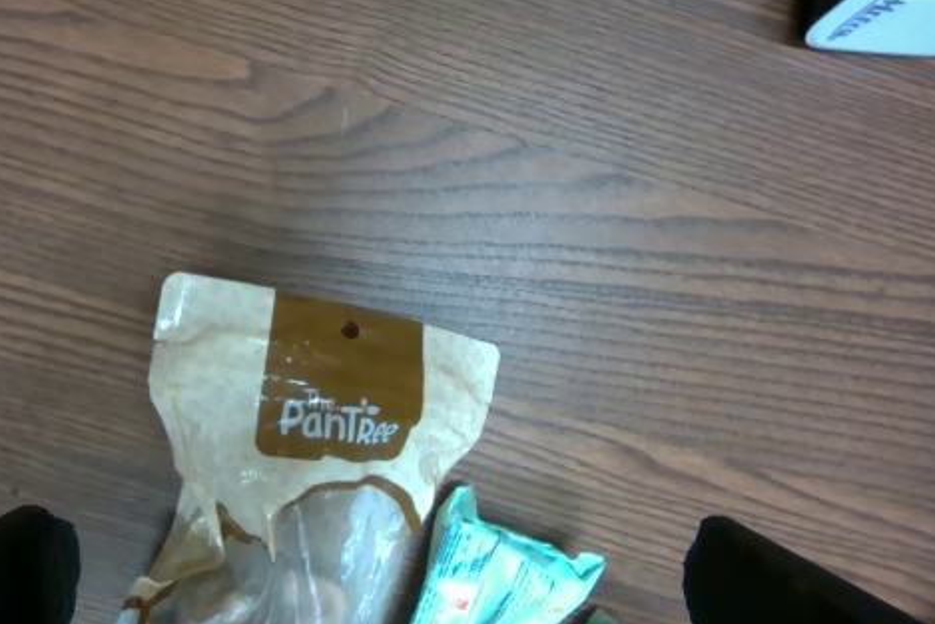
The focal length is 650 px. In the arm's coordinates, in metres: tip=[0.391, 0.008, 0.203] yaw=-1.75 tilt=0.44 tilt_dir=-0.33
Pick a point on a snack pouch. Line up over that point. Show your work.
Snack pouch: at (321, 397)
Going straight down, the gripper lands at: (342, 395)
Offset right in the image: about -0.008 m
Offset up in the image: about 0.000 m
Image right, in the arm's axes = (cos(yaw), sin(yaw)) = (cos(-1.75), sin(-1.75)) = (-0.178, -0.984)
Image up, in the arm's axes = (-sin(yaw), cos(yaw)) = (0.984, -0.178)
Move = offset right * image right + offset up * image up = -0.008 * (-0.178, -0.984) + 0.000 * (0.984, -0.178) = (0.001, 0.008) m
Goal = tip + move = (0.391, 0.008) + (0.001, 0.008) = (0.392, 0.016) m
Distance to move = sqrt(0.001^2 + 0.008^2) = 0.008 m
Lined up already (within 0.02 m)? 0.008 < 0.02, so yes
